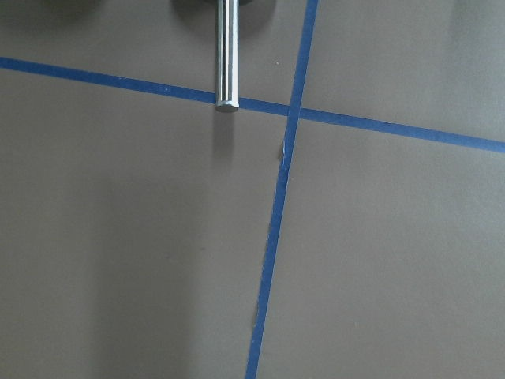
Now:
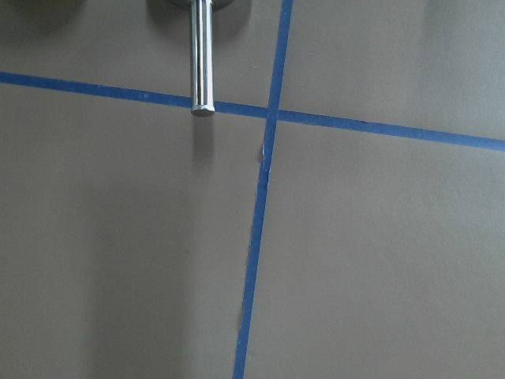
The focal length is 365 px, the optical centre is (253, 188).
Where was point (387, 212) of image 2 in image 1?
[407, 215]
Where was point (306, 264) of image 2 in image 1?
[323, 264]
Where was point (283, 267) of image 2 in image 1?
[300, 267]
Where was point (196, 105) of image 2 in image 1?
[221, 100]
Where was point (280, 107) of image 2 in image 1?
[302, 106]
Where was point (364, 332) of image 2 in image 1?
[380, 336]
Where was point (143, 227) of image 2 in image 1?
[160, 222]
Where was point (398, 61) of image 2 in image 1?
[423, 62]
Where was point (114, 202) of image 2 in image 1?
[132, 196]
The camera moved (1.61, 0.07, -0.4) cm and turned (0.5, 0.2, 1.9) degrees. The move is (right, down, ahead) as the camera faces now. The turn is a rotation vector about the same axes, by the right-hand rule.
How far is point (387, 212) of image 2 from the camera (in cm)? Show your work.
Same point in image 1: (407, 215)
Lens distortion: small
With the camera's turn undone = (407, 215) rotated by (-0.5, -0.2, -1.9) degrees = (406, 213)
Disparity in x = 406 - 387 = 19 px
Pixels from centre = 406 - 253 = 153 px
Depth = (focal length · move right - pixels from centre · move ahead) / disparity = (365 · 1.61 - 153 · (-0.4)) / 19 = (587.65 - (-61.2)) / 19 = 648.85 / 19 = 34.1 cm
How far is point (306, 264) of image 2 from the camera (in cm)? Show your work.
Same point in image 1: (323, 264)
Lens distortion: small
With the camera's turn undone = (323, 264) rotated by (-0.5, -0.2, -1.9) degrees = (324, 265)
Disparity in x = 324 - 306 = 18 px
Pixels from centre = 324 - 253 = 71 px
Depth = (focal length · move right - pixels from centre · move ahead) / disparity = (365 · 1.61 - 71 · (-0.4)) / 18 = (587.65 - (-28.4)) / 18 = 616.05 / 18 = 34.2 cm
